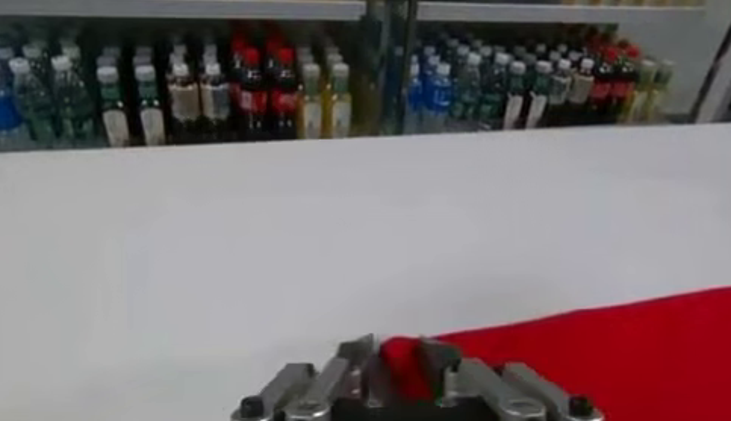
I want to know how far the surface at (108, 143) is from the camera. Measure in millimeters. Digits only.
1101

Now find how far the surface at (174, 144) is from the surface at (29, 70). Measure in millimeters. Digits only.
299

Is the surface at (136, 320) more distant from the camera than 320 mm? (Y/N)
N

For the surface at (236, 97) and the surface at (29, 70), whose distance to the camera is larger?
surface at (236, 97)

How far does the surface at (368, 294) lie from the point of view of this shot? Measure in millimeters. Digits only.
258

Which of the surface at (174, 144) and the surface at (640, 221) is the camera farther from?
surface at (174, 144)

